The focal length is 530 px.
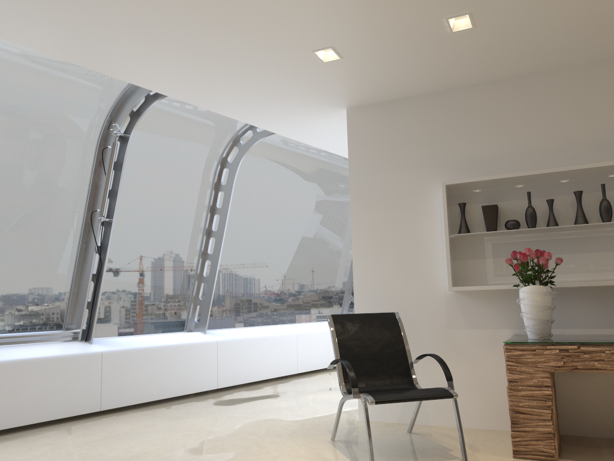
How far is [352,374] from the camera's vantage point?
3585 millimetres

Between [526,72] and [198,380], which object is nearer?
[526,72]

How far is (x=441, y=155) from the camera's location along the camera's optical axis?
4.70 m

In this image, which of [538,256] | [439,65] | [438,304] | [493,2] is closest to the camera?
[493,2]

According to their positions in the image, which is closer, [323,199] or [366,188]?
[366,188]

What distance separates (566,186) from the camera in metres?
4.09

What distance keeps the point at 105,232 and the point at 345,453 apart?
330 cm

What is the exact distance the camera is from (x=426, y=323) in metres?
4.60

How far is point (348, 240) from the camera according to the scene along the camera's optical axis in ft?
30.4

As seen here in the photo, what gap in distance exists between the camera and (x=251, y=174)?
23.6ft

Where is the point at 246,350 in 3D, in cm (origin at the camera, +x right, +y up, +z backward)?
(-78, -155, -691)

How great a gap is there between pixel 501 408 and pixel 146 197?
422cm

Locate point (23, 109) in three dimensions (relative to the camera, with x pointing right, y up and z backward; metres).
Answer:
(-2.58, 1.10, -4.84)

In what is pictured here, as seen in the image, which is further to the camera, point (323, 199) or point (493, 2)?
point (323, 199)

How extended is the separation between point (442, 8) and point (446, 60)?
2.61ft

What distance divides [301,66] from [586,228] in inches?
98.7

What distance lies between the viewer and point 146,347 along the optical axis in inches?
226

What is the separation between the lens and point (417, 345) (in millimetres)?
4607

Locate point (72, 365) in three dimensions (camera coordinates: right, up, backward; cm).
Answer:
(-224, -129, -509)

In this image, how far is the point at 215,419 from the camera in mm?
4951

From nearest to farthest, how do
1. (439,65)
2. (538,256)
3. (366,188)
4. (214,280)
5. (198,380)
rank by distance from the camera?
(538,256) < (439,65) < (366,188) < (198,380) < (214,280)

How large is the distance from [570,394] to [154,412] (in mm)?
3839

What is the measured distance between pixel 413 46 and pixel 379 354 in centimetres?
234
